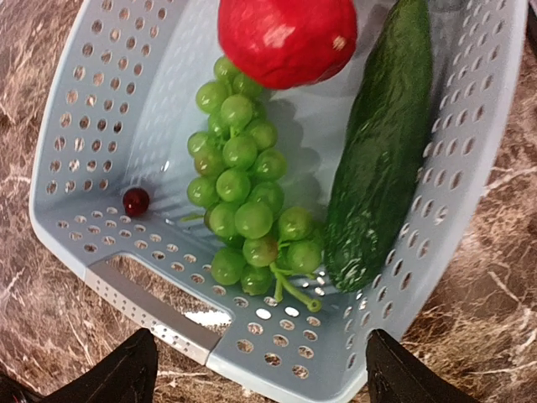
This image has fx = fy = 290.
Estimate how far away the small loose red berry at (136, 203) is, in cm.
21.3
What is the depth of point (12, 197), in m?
0.275
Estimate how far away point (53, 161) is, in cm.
14.6
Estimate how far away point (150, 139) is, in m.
0.205
